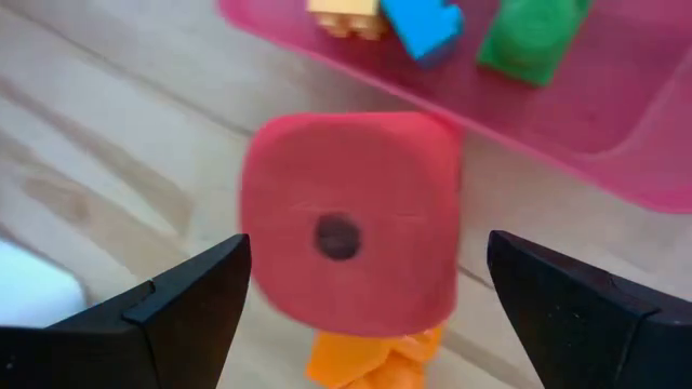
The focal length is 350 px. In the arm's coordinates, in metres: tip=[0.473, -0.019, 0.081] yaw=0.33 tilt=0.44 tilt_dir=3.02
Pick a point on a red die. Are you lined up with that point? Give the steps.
Red die: at (348, 220)
Spot straight below the gripper: (385, 247)
Offset right in the picture: about -0.012 m
Offset up in the picture: about 0.007 m
Picture right, in the arm's axes = (cos(yaw), sin(yaw)) = (cos(0.33), sin(0.33)) = (0.946, 0.324)
Picture up, in the arm's axes = (-sin(yaw), cos(yaw)) = (-0.324, 0.946)
Move = offset right * picture right + offset up * picture up = -0.012 * (0.946, 0.324) + 0.007 * (-0.324, 0.946) = (-0.014, 0.003) m
Target = tip + move = (0.473, -0.019) + (-0.014, 0.003) = (0.459, -0.016) m
Length of the move = sqrt((-0.014)^2 + 0.003^2) = 0.014 m
Lined up (within 0.02 m)? 0.014 < 0.02, so yes
